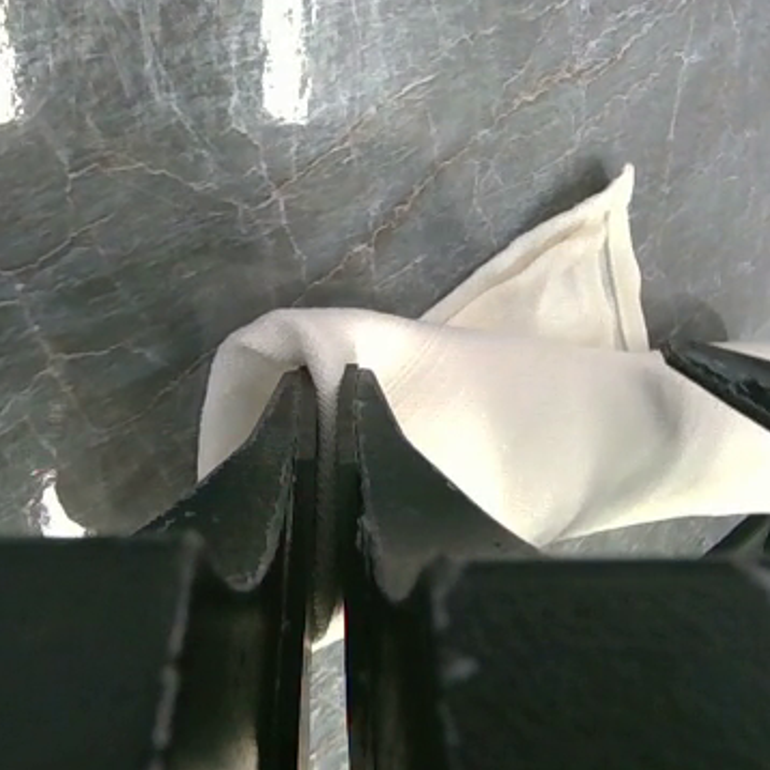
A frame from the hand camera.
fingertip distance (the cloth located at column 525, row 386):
5.5 cm
